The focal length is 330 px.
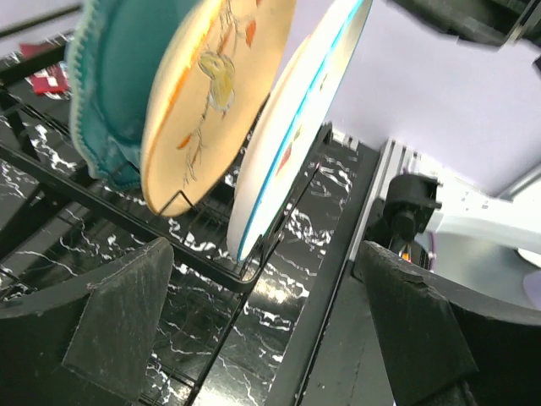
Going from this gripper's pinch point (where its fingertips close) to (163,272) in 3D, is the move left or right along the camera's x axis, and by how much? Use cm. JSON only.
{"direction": "left", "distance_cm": 4.2}

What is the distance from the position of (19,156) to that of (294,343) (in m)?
0.386

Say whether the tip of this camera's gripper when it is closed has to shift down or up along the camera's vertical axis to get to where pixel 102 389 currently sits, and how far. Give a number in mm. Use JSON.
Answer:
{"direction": "down", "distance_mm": 29}

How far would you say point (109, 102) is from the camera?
0.709 feet

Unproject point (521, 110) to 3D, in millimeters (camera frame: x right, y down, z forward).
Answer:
(495, -189, 645)

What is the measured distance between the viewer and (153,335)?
0.407 feet

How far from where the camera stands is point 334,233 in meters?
0.591

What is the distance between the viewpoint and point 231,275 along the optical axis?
0.216 metres

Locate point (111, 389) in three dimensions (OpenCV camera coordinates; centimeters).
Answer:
(-4.5, 5.1, 9.1)

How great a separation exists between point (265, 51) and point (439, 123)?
57.7cm

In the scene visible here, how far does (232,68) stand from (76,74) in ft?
0.421

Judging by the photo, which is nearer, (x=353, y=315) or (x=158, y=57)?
(x=158, y=57)

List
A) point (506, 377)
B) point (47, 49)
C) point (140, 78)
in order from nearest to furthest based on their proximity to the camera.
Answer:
point (506, 377), point (140, 78), point (47, 49)

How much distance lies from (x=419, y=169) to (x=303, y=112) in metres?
0.700

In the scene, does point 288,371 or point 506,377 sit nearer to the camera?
point 506,377

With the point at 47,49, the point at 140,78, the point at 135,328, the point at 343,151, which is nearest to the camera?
the point at 135,328

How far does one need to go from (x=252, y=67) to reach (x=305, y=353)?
14.66 inches

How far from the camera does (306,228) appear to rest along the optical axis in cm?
57.4

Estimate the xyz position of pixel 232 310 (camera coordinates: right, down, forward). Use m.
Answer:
(-0.055, 0.145, 0.455)

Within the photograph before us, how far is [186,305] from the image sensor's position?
44.2 centimetres

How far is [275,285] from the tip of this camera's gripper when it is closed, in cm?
36.0

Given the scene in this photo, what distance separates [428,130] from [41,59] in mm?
726

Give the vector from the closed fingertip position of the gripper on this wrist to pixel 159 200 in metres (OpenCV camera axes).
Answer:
(-0.071, -0.023, 0.065)

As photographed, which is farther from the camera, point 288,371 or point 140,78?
point 288,371

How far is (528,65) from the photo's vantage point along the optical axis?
59.0 centimetres

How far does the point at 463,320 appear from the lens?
0.072 meters

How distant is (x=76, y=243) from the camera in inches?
17.72
